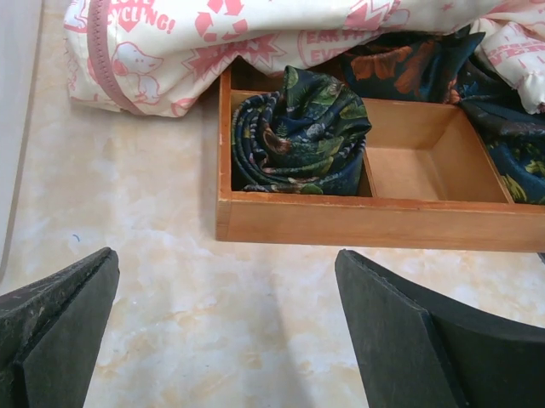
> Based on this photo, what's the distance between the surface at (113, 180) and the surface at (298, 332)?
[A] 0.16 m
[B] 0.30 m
[A] 0.16 m
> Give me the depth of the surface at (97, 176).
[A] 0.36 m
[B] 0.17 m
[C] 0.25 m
[C] 0.25 m
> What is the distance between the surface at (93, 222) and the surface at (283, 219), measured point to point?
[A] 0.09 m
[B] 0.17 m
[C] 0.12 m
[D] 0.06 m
[C] 0.12 m
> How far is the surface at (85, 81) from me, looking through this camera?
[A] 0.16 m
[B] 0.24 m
[B] 0.24 m
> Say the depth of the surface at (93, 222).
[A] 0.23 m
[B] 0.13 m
[A] 0.23 m
